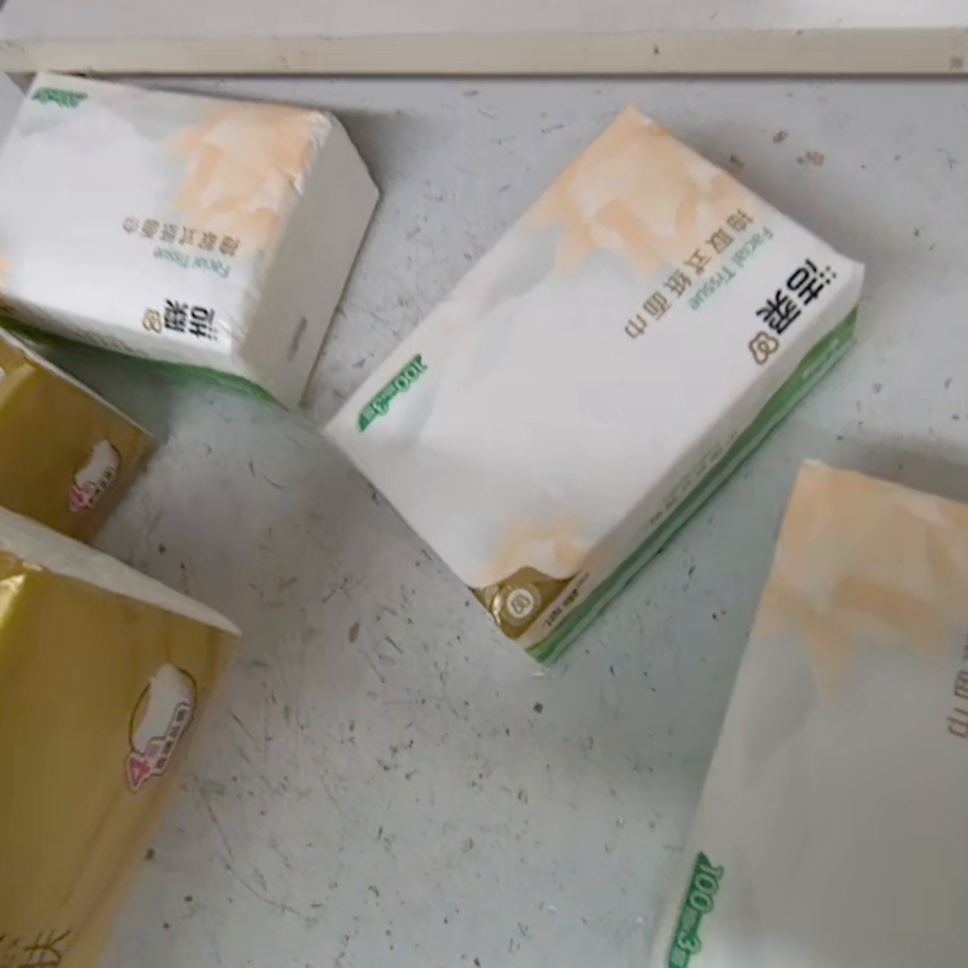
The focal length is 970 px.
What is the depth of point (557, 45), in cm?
30.3
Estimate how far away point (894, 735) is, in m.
0.23
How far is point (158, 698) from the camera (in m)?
0.22
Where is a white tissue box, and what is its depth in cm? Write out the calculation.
Location: (165, 220)
Endpoints: (126, 354), (205, 97)
Size in the image = sqrt((205 - 126)**2 + (354 - 97)**2) = 269 px
True size ~ 8.9 cm
Depth = focal length * true size / size in the image = 970 * 8.9 / 269 = 32.1 cm
